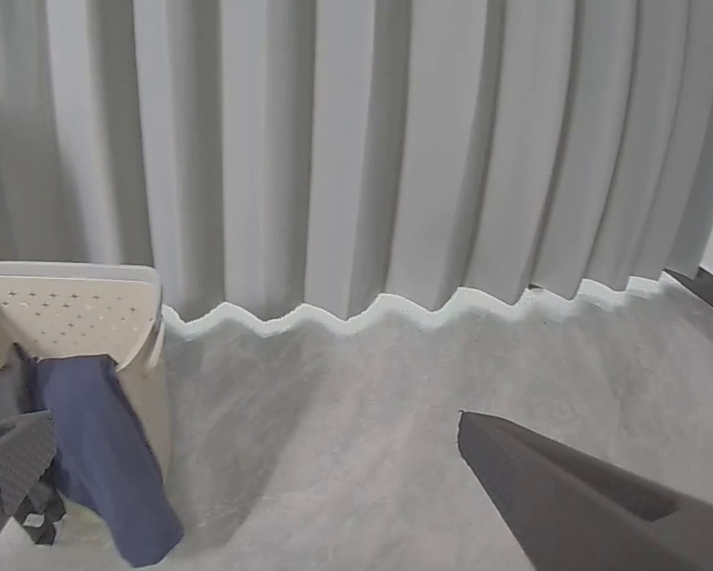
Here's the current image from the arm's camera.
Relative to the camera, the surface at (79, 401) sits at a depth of 397 mm.
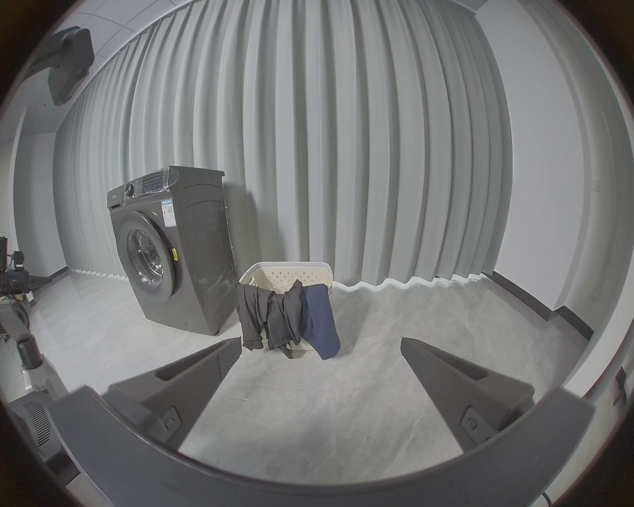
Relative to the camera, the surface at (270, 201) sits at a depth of 1081 mm.
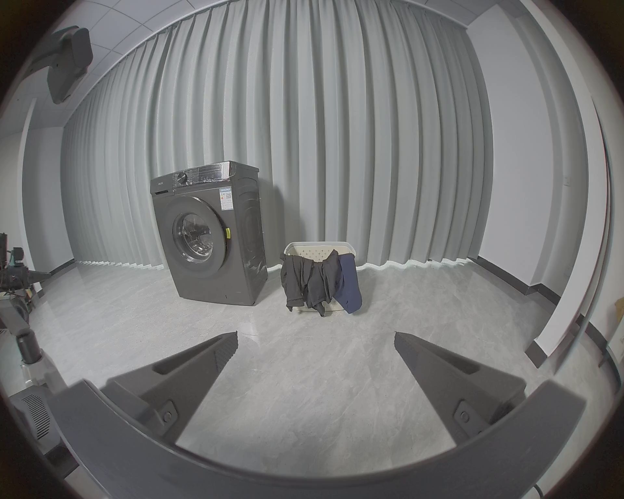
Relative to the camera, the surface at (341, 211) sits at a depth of 1310 mm.
